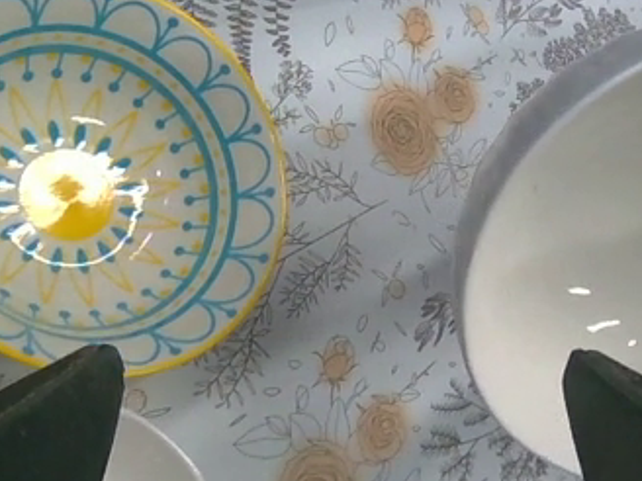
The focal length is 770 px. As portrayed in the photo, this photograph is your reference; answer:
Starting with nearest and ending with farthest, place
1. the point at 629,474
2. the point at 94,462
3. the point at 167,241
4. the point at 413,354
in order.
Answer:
1. the point at 629,474
2. the point at 94,462
3. the point at 167,241
4. the point at 413,354

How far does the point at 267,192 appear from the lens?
0.265m

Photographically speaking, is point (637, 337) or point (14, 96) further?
point (14, 96)

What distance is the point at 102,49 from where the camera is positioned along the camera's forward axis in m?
0.258

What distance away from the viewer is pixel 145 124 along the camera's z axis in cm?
27.9

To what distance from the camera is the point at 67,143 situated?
270 mm

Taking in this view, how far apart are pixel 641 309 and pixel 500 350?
0.054 metres

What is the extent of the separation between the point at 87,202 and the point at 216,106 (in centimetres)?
5.6

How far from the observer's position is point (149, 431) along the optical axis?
0.696ft

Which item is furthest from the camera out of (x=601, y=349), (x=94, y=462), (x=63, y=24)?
(x=63, y=24)

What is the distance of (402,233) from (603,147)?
0.526 feet

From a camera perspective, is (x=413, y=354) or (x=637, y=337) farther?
(x=413, y=354)

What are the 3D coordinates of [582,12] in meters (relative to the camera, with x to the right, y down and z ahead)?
(0.159, -0.138, 0.466)

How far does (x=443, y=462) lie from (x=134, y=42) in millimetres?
229

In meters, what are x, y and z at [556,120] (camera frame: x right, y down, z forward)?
(0.046, -0.024, 0.150)

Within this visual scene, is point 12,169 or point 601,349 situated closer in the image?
point 601,349

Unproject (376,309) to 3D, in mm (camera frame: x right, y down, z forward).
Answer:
(25, 32, 347)

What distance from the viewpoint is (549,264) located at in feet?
0.686

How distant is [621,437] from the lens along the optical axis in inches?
4.60

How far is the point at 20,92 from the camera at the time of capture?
10.13 inches

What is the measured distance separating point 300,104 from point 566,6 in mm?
211

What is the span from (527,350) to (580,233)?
3.9cm

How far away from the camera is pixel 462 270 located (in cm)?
16.7
